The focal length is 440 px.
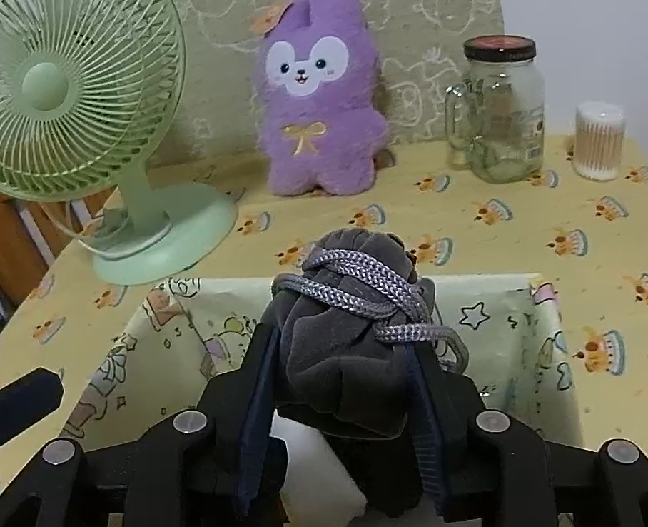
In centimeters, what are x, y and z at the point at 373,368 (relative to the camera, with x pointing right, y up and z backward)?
(1.2, -2.6, -10.6)

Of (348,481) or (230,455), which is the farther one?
(348,481)

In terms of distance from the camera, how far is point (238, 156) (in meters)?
0.567

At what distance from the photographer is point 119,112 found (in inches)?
11.55

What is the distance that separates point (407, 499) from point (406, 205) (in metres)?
0.295

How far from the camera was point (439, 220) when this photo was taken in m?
0.390

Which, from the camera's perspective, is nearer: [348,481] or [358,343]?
[358,343]

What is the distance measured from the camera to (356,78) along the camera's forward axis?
0.410 metres

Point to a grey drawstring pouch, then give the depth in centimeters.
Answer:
(350, 345), 11.3 centimeters

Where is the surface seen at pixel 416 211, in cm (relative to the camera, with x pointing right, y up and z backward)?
(8.8, 4.9, -41.0)

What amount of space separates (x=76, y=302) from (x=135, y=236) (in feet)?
0.309

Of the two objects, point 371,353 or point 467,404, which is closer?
point 467,404

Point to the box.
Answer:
(549, 330)

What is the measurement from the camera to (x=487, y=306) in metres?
0.185

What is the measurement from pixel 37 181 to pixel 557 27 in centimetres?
55.6

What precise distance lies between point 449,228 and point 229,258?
8.07 inches

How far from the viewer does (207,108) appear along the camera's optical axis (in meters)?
0.542

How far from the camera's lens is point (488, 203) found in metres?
0.394

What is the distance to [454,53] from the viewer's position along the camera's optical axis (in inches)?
17.77
